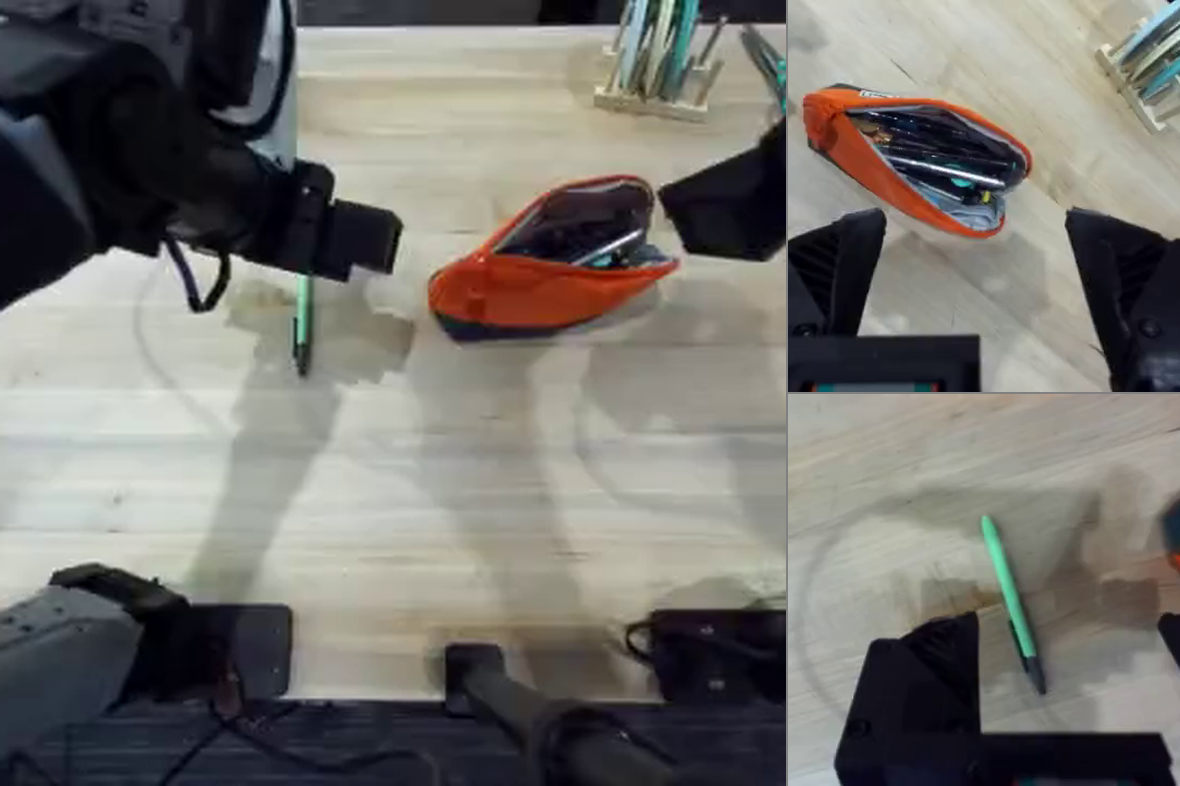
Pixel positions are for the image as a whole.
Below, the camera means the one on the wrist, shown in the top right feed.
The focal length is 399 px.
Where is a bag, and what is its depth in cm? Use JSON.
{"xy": [856, 142], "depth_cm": 34.6}
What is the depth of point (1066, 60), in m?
0.49
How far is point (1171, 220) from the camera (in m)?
0.50
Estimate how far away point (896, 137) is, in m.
0.40
